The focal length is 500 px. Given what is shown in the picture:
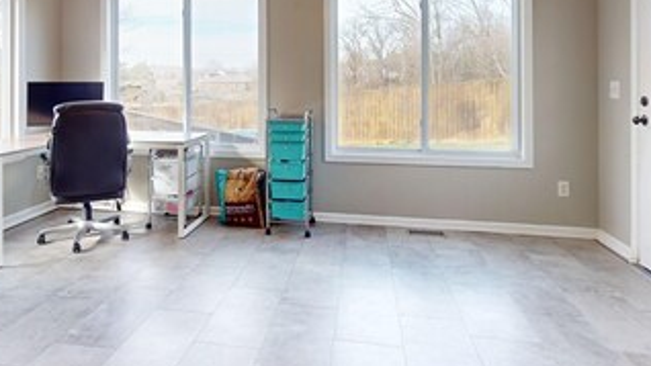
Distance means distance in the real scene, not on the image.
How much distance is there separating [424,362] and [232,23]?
3.28m

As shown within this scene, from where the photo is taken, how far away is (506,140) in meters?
4.34

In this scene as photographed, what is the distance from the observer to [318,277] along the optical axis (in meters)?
3.24

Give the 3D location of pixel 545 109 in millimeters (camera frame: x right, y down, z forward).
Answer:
(1692, -611, 4166)

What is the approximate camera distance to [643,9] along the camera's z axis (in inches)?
133

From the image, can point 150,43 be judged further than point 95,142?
Yes

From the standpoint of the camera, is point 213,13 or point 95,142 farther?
point 213,13

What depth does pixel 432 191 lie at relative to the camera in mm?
4356

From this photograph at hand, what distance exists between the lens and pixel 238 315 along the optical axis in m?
2.66

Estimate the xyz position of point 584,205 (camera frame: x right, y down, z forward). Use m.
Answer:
(1.96, 0.14, 4.24)

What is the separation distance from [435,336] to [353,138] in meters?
2.21

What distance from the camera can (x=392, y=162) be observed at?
4356 millimetres

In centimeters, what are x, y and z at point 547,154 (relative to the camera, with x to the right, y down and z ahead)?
(171, -26, 421)

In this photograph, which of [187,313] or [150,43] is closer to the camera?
[187,313]

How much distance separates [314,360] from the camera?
90.1 inches

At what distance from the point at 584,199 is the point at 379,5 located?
2.24 metres

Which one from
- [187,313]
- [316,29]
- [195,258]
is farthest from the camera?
[316,29]

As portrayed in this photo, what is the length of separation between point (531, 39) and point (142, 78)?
3395 millimetres

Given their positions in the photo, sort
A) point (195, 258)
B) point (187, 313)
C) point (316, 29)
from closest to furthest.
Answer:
1. point (187, 313)
2. point (195, 258)
3. point (316, 29)

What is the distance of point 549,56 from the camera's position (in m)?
4.10

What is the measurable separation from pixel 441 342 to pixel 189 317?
48.3 inches

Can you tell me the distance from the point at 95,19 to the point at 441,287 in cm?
379

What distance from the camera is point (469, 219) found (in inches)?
171
